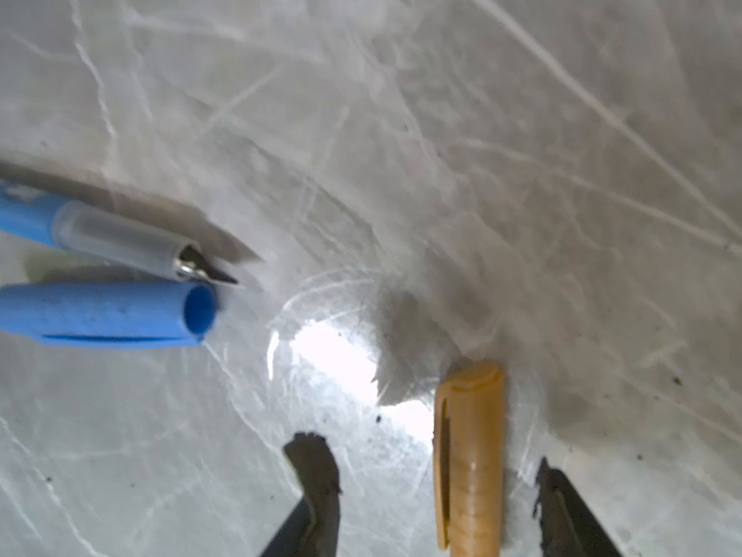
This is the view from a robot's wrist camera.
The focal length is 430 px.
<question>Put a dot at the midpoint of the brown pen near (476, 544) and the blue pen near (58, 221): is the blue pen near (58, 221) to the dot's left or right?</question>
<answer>left</answer>
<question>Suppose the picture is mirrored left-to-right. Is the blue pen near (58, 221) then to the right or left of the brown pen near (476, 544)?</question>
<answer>right</answer>
